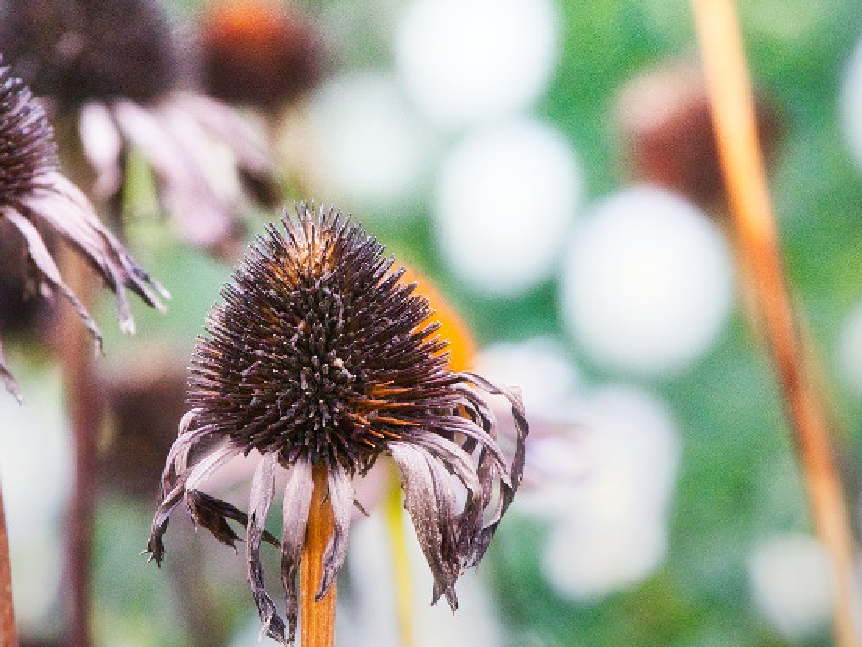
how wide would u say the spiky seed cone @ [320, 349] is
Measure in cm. Roughly 2.9 cm
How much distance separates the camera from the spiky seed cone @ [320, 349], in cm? Roughly 20.9 cm
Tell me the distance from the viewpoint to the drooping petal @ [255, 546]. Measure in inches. Roughly 7.9 in
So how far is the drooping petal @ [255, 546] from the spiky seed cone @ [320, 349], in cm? Roughly 2.5 cm
